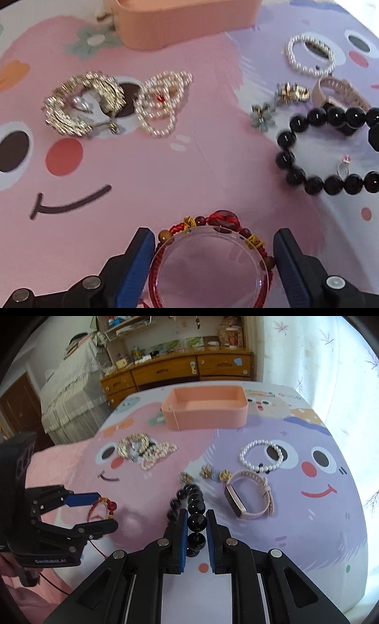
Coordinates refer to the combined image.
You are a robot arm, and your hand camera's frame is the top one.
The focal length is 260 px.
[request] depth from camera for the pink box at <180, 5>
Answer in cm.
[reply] 22cm
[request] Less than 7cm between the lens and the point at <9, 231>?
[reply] nope
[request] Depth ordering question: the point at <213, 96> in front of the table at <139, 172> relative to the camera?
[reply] nope
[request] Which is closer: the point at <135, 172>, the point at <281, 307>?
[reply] the point at <281, 307>
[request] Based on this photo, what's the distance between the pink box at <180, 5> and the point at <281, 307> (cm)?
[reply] 27cm
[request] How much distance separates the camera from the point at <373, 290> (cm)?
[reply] 14cm
